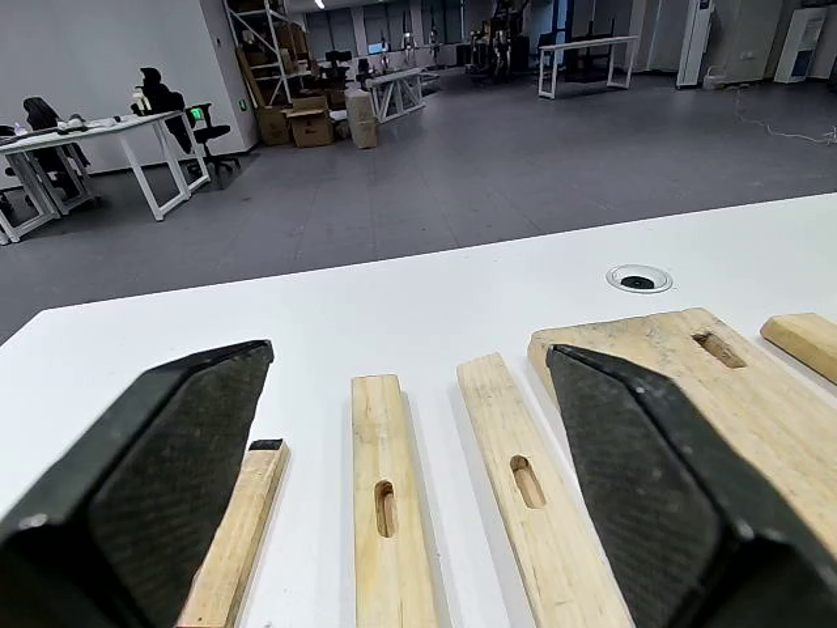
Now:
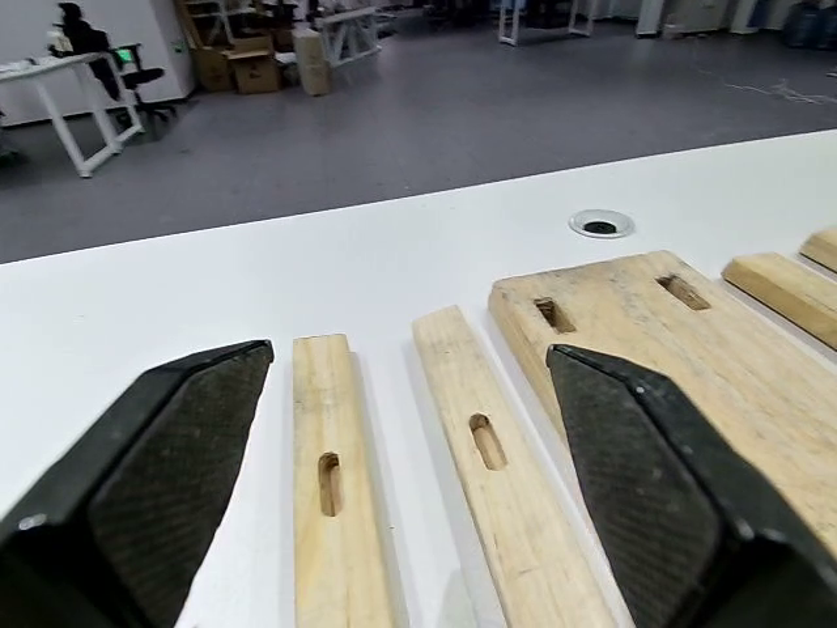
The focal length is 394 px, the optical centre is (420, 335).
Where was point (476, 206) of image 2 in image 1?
[517, 259]
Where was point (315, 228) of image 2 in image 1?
[370, 277]
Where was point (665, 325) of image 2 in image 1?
[699, 379]
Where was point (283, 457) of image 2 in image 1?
[341, 484]
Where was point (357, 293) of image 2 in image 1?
[407, 338]
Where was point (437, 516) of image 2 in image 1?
[480, 548]
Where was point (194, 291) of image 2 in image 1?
[264, 331]
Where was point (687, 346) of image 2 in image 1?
[720, 400]
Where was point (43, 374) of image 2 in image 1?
hidden
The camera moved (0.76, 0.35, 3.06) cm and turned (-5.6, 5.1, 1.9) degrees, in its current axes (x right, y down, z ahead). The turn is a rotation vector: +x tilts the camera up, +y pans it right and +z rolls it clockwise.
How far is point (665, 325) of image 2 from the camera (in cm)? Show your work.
In image 1: (699, 379)
Lens distortion: small
With the camera's turn undone = (699, 379) rotated by (5.6, -5.1, -1.9) degrees = (649, 331)
Parallax in x = 649 - 665 = -16 px
Pixels from centre = 649 - 420 = 229 px
Depth = (focal length * move right - pixels from centre * move ahead) / parallax = (394 * 0.76 - 229 * 3.06) / (-16) = (299.44 - 700.74) / (-16) = -401.3 / (-16) = 25.1 cm
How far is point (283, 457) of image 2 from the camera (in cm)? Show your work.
In image 1: (341, 484)
Lens distortion: small
With the camera's turn undone = (341, 484) rotated by (5.6, -5.1, -1.9) degrees = (311, 447)
Parallax in x = 311 - 283 = 28 px
Pixels from centre = 311 - 420 = -109 px
Depth = (focal length * move right - pixels from centre * move ahead) / parallax = (394 * 0.76 - (-109) * 3.06) / 28 = (299.44 - (-333.54)) / 28 = 632.98 / 28 = 22.6 cm
